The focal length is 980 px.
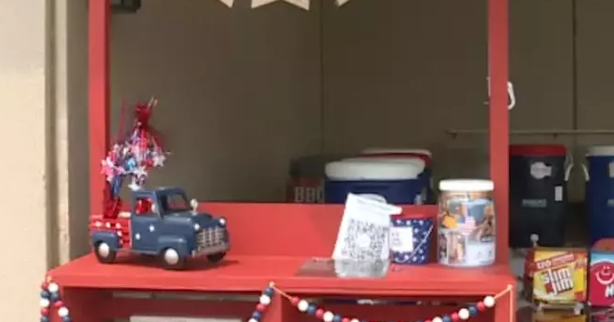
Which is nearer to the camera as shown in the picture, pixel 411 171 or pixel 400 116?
pixel 411 171

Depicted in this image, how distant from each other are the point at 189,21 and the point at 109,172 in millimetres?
748

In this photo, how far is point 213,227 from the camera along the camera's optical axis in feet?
5.27

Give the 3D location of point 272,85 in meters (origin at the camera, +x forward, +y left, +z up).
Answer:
(3.21, 0.11, 0.25)

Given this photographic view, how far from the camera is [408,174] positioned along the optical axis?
1.93 m

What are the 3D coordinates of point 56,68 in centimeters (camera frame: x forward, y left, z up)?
(176, 45, 17)

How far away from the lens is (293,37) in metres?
3.57

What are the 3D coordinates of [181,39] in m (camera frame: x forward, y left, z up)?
(2.30, 0.29, 0.29)

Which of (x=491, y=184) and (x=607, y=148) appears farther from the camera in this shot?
(x=607, y=148)

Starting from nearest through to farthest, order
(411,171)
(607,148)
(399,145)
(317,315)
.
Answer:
(317,315) → (411,171) → (607,148) → (399,145)

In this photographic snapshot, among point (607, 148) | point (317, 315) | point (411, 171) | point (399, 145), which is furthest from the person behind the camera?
point (399, 145)

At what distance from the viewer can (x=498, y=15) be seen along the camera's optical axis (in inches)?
65.9

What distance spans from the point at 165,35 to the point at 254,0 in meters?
0.54

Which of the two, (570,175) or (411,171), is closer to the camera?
(411,171)

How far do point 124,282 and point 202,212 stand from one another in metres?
0.23

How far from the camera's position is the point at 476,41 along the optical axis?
13.1 feet

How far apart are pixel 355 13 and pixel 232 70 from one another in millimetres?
1428

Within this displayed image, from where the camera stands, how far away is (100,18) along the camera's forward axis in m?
1.72

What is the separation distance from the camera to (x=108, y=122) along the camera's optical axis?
68.7 inches

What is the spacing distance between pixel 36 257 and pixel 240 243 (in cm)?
37

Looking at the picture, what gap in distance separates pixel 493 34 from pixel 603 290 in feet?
1.84

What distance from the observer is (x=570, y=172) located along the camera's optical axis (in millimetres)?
3602

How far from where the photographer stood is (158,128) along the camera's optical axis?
2.14 m
